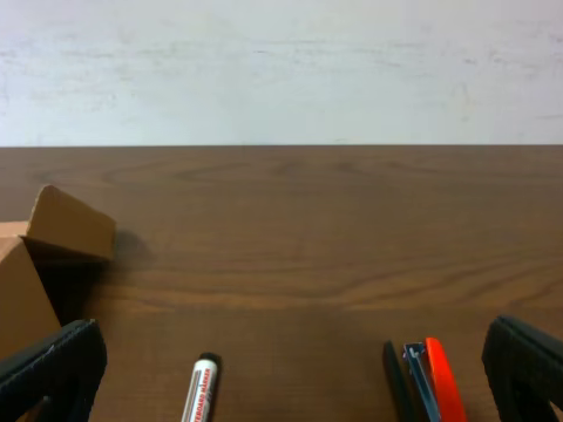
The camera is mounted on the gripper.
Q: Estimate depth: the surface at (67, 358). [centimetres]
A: 8.1 cm.
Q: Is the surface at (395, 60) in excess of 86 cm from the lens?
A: Nope.
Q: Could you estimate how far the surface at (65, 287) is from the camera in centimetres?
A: 34.2 cm.
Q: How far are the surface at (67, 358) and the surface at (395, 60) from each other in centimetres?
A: 56.3 cm.
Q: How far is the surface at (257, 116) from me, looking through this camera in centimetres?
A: 57.3 cm.
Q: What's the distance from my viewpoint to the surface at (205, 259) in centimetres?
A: 37.6 cm.
